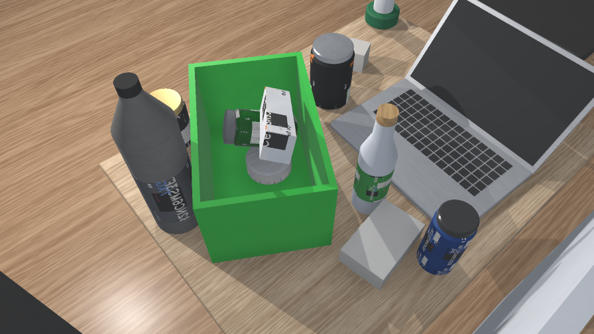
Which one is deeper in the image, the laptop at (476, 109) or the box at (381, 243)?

The laptop

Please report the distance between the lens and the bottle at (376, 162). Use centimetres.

Roughly 67.1 cm

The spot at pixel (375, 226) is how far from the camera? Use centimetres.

Roughly 72.6 cm

